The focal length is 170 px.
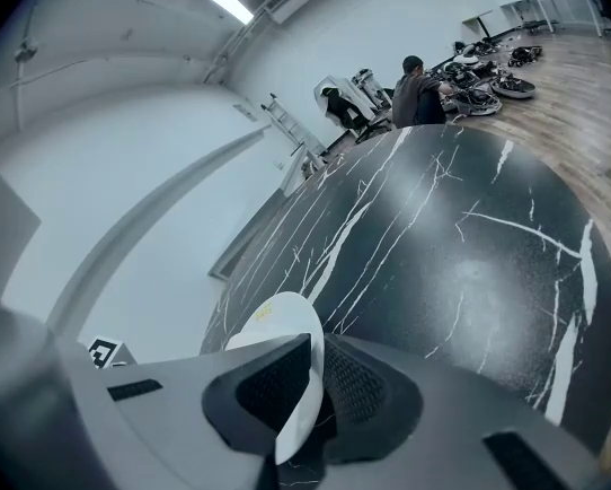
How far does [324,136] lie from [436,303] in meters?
4.28

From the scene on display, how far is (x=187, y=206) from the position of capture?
1381 millimetres

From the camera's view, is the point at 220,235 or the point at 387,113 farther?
the point at 387,113

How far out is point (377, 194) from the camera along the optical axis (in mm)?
210

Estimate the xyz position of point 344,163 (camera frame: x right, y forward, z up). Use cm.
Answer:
(9.1, 37.9, 19.8)

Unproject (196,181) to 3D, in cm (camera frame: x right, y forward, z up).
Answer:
(-113.3, 156.2, 65.5)

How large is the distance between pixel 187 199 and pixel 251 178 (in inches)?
39.72

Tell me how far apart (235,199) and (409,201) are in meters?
1.96

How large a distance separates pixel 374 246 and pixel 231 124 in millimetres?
3118

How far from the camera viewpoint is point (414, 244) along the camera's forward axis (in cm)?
12.9

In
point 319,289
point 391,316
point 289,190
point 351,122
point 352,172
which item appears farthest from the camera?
point 351,122

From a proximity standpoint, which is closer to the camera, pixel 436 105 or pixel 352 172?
pixel 352 172

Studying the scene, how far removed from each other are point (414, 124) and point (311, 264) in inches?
64.20

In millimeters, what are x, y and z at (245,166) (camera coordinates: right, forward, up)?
(-864, 2241, 1105)

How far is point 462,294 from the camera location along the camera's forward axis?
8.0cm

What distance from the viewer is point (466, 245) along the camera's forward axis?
0.09 meters

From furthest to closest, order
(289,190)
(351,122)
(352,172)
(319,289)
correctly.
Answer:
(351,122)
(289,190)
(352,172)
(319,289)

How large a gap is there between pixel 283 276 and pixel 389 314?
199 millimetres

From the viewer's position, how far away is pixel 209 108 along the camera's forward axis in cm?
206.9

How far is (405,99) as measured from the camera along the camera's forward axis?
100.2 cm

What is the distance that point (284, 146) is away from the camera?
3.59 metres

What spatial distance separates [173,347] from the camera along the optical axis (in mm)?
836

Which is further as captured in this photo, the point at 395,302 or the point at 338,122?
the point at 338,122
